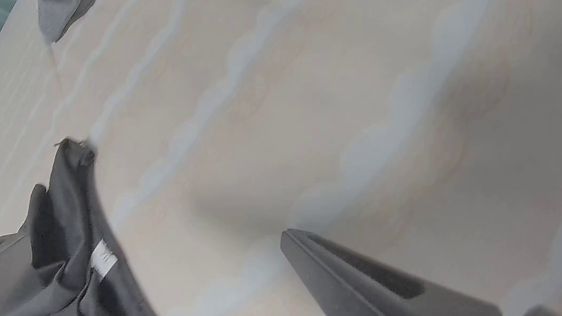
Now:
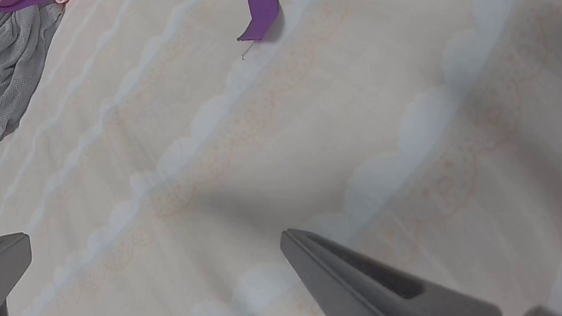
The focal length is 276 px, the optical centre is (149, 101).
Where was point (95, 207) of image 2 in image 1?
out of view
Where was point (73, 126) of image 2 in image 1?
out of view
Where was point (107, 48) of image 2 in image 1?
out of view
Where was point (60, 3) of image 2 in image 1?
out of view
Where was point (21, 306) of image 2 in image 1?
[140, 164]
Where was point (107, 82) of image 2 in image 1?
out of view
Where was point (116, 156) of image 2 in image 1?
out of view
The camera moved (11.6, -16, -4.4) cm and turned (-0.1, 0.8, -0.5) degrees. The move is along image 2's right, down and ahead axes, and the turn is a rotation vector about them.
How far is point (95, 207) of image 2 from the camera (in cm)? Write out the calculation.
Same point in image 1: out of view, so can't triangulate
Estimated depth ≈ 18.2 cm
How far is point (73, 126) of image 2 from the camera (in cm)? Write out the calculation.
Same point in image 1: out of view, so can't triangulate
Estimated depth ≈ 24.2 cm
